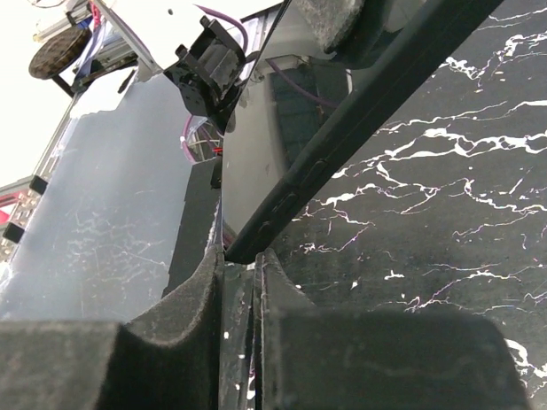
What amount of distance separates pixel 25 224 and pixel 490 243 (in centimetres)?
73.8

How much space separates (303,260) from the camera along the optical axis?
38.1cm

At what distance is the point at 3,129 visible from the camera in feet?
6.59

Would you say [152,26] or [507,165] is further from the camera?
[152,26]

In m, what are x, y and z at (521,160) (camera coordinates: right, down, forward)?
(0.215, -0.038, 0.337)

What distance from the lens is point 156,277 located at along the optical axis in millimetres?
458

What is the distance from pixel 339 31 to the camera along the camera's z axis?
8.6cm

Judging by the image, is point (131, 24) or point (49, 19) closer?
point (131, 24)

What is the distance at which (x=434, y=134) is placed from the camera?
39.3 cm

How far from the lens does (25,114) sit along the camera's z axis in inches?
81.79

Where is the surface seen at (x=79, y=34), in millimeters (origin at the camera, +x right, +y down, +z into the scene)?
(-632, -554, 1230)

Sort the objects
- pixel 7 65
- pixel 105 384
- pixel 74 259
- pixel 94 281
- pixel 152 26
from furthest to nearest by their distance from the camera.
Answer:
pixel 7 65, pixel 74 259, pixel 94 281, pixel 152 26, pixel 105 384

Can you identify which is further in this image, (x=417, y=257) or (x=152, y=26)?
(x=152, y=26)

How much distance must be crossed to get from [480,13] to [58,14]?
1.47m

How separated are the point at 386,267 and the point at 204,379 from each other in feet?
0.96

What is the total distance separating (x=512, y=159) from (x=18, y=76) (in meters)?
2.49

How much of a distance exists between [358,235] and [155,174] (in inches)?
13.59

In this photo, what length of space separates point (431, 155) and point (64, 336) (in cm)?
39.4

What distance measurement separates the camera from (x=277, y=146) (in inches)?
4.53

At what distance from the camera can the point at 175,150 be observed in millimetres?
593

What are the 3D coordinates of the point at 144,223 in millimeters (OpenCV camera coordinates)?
(-180, 26, 528)

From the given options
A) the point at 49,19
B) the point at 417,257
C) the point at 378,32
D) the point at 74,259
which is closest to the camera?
the point at 378,32

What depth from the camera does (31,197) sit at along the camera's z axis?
720mm
